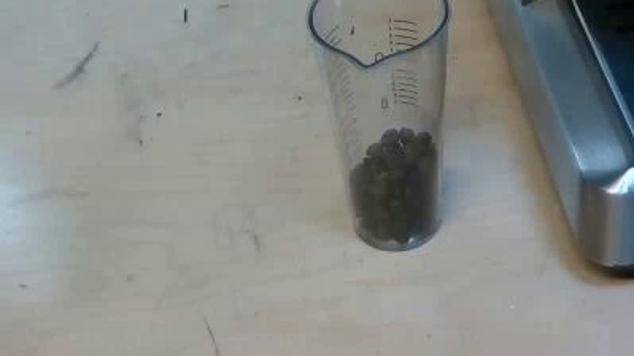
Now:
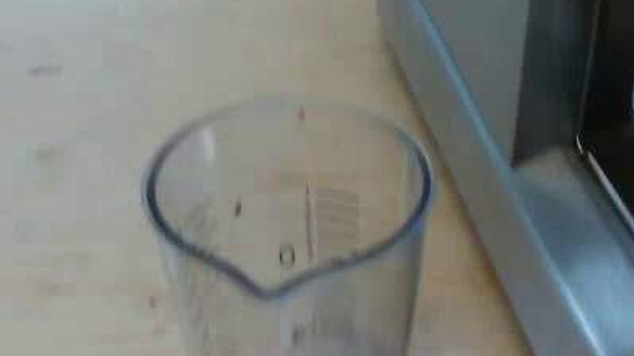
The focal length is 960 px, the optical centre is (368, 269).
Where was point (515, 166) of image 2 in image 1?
[525, 5]
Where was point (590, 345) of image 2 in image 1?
[553, 108]
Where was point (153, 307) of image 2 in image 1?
[300, 100]
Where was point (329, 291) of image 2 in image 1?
[398, 66]
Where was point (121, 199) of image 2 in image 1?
[275, 34]
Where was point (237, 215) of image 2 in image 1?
[352, 34]
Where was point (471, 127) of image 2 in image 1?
out of view
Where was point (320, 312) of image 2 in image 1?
[393, 76]
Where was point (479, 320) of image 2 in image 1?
[505, 107]
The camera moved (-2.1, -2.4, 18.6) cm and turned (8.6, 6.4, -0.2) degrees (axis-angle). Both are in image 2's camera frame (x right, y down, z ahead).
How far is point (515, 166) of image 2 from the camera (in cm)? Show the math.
In image 1: (525, 5)
Lens distortion: small
Corrected for the turn = (525, 5) rotated by (-8.6, -6.4, 0.2) degrees = (414, 158)
Parallax in x = 414 − 515 = -101 px
Pixels from centre = 414 − 368 = 46 px
Depth = (focal length × move right − pixels from centre × move ahead) / parallax = (960 × (-2.1) − 46 × 18.6) / (-101) = (-2016 − 855.6) / (-101) = -2871.6 / (-101) = 28.4 cm
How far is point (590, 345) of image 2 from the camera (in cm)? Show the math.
In image 1: (553, 108)
Lens distortion: small
Corrected for the turn = (553, 108) rotated by (-8.6, -6.4, 0.2) degrees = (442, 255)
Parallax in x = 442 − 590 = -148 px
Pixels from centre = 442 − 368 = 74 px
Depth = (focal length × move right − pixels from centre × move ahead) / parallax = (960 × (-2.1) − 74 × 18.6) / (-148) = (-2016 − 1376.4) / (-148) = -3392.4 / (-148) = 22.9 cm
